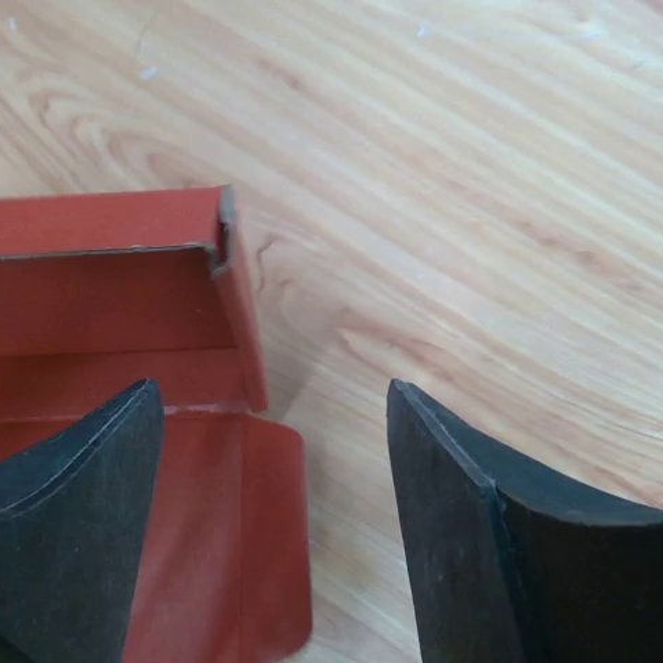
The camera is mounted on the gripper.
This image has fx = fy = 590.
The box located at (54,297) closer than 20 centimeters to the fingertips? yep
